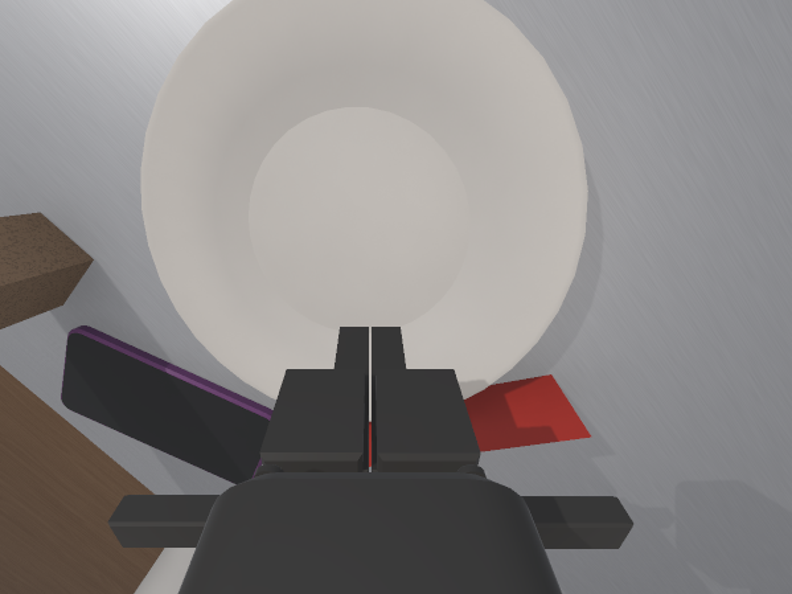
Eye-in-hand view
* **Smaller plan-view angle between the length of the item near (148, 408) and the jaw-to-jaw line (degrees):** 24 degrees
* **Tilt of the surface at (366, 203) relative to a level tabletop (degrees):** 0 degrees
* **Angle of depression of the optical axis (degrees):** 70 degrees
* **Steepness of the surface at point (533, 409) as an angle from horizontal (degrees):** 90 degrees
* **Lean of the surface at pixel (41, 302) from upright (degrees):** 0 degrees
